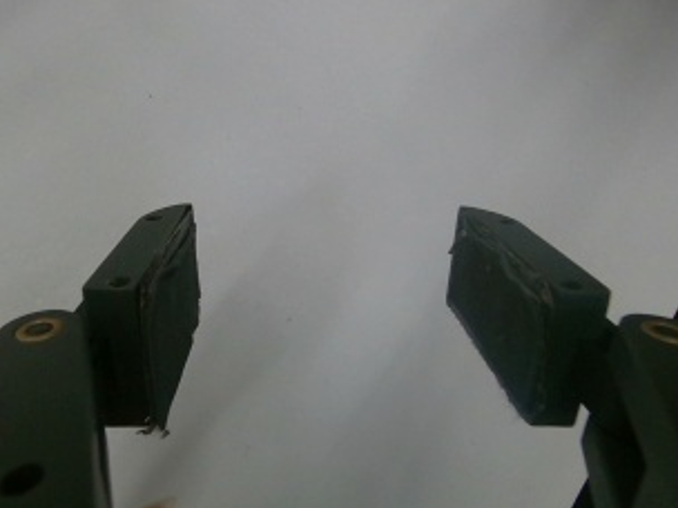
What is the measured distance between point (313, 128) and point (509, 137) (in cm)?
7.3

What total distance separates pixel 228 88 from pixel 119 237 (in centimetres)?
6.3

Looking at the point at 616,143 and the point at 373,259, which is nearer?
the point at 373,259

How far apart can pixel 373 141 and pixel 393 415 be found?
90 mm

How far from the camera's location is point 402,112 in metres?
0.175

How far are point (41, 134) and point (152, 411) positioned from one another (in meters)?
0.112

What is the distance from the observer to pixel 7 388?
58 millimetres

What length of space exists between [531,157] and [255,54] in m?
0.106

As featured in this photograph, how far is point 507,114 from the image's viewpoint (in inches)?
7.26

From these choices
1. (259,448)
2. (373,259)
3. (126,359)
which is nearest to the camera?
(126,359)

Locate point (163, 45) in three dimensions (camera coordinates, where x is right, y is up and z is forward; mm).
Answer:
(-60, 72, 160)

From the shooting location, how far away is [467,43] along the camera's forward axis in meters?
0.188

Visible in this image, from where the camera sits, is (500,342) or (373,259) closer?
(500,342)

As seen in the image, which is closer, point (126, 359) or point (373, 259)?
point (126, 359)

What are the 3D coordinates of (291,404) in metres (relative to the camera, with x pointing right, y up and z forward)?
(-0.014, -0.044, 0.142)

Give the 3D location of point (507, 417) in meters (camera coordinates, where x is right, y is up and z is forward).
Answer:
(0.052, -0.051, 0.156)

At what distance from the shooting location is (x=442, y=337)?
0.517 ft

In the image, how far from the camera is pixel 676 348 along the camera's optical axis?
7.4cm

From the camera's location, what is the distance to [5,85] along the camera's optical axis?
0.475 feet

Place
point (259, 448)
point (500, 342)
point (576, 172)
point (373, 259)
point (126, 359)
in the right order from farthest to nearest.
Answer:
1. point (576, 172)
2. point (373, 259)
3. point (259, 448)
4. point (500, 342)
5. point (126, 359)

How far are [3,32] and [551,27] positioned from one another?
20.2 centimetres

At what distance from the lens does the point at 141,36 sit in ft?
0.522

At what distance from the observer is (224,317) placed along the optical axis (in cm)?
14.3
